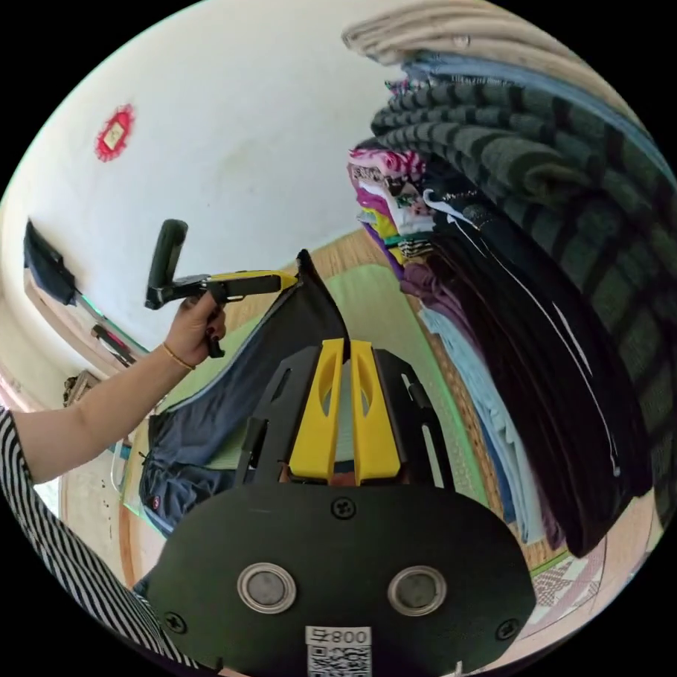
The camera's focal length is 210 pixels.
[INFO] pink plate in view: no
[INFO] the green mat near <372, 297> range from camera: 0.494m
[INFO] pixel <381, 190> distance from lens: 0.360m
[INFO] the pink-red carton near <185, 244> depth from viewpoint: no pink-red carton in this image
[INFO] pixel <430, 365> z-depth: 0.329m
